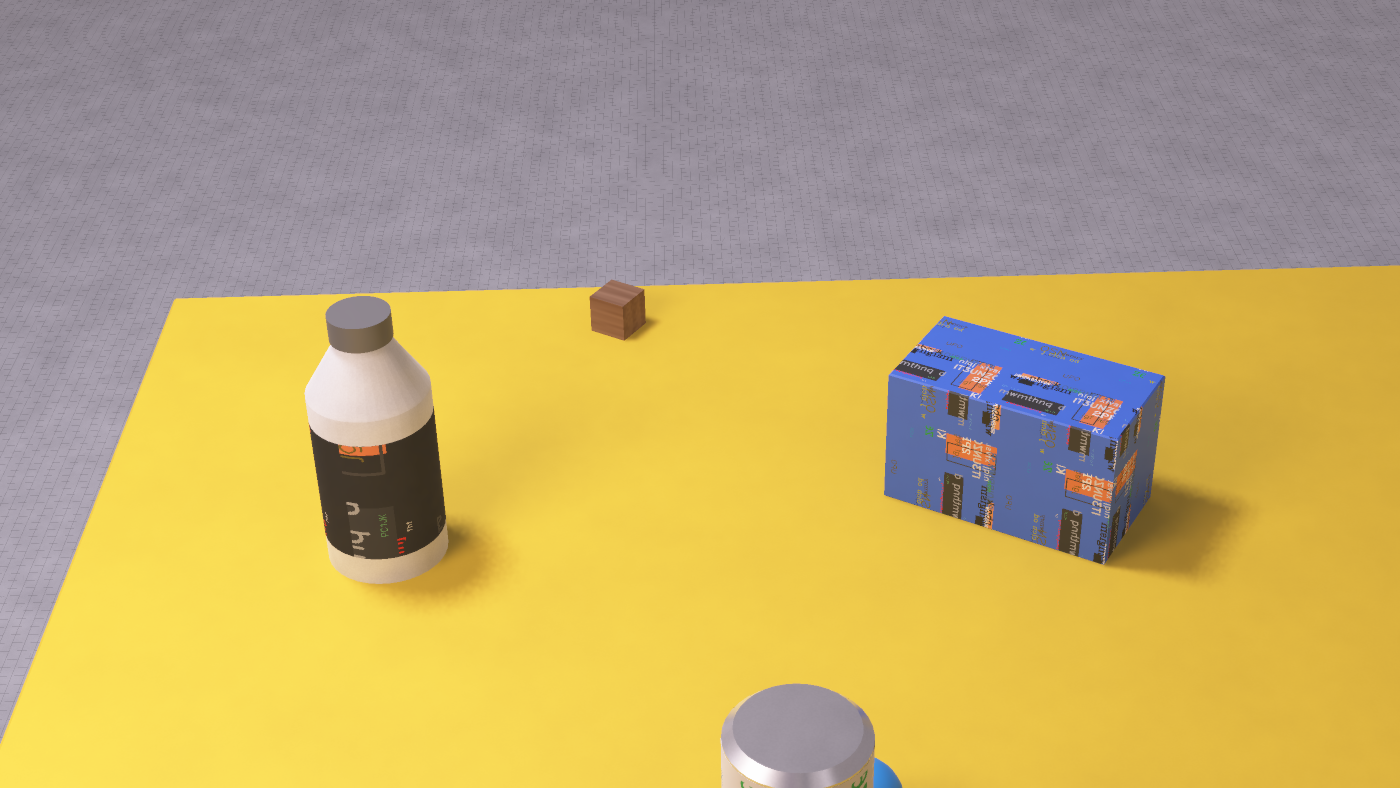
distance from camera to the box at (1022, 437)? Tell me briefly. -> Somewhere near 96.8cm.
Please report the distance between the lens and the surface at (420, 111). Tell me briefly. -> Around 290.4cm.
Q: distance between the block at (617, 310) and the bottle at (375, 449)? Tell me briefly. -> It comes to 25.2cm.
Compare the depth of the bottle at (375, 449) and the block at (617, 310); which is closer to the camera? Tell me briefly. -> The bottle sits closer.
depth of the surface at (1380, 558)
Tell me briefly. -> It's about 98.1cm away.
